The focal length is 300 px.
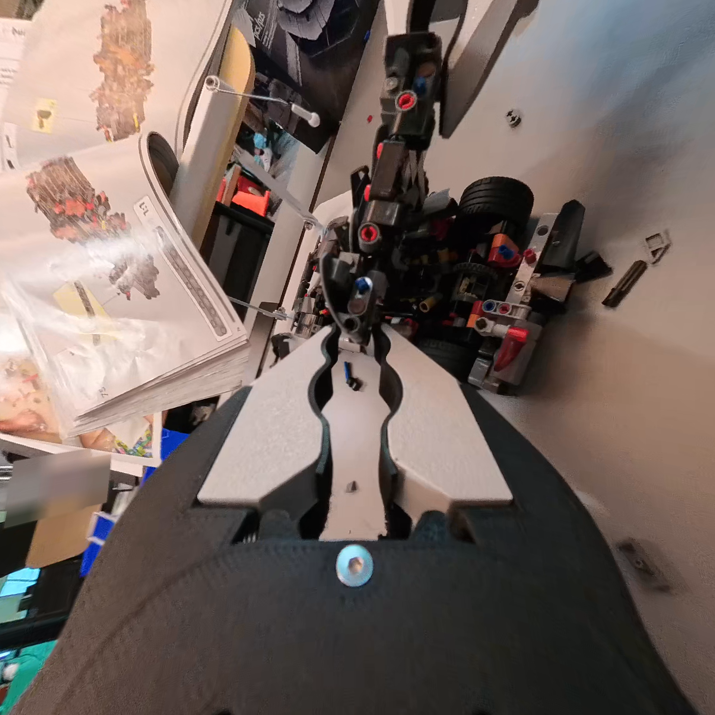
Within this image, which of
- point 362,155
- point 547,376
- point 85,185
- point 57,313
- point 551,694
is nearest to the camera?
point 551,694

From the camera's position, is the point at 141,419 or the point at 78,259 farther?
the point at 141,419

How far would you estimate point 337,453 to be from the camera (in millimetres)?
289

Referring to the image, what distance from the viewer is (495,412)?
84 millimetres

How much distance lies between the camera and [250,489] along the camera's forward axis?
0.212 ft

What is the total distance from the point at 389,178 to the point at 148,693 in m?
0.143

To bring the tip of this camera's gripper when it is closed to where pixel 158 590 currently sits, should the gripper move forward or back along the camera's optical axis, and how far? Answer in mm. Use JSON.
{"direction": "back", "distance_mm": 103}

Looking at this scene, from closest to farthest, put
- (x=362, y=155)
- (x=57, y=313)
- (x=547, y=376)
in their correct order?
(x=547, y=376), (x=57, y=313), (x=362, y=155)

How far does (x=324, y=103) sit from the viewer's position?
0.461 metres

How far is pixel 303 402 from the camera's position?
8.8 centimetres

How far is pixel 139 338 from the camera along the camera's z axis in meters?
0.253

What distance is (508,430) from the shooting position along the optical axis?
7.9cm

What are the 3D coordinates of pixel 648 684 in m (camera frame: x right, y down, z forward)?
(0.039, 0.044, 0.041)

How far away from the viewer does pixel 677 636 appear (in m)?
0.111

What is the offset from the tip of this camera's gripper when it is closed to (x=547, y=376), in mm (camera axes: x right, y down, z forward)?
(105, 26, 14)

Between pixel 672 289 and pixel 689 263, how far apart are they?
0.012 metres

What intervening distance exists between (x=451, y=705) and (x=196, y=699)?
1.24 inches

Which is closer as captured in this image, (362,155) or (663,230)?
(663,230)

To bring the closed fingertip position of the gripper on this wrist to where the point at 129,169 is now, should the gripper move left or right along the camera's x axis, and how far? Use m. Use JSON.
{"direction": "left", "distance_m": 0.161}

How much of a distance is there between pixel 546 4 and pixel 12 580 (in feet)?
22.270

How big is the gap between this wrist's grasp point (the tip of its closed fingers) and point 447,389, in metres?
0.070

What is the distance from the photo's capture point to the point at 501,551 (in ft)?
0.178

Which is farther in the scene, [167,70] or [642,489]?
[167,70]

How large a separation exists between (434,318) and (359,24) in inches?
22.23

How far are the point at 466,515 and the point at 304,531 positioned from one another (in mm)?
258

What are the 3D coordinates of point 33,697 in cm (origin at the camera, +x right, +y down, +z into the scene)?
(-4.3, 4.5, 4.0)

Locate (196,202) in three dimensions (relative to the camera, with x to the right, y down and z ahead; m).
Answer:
(-0.147, -0.142, 0.273)
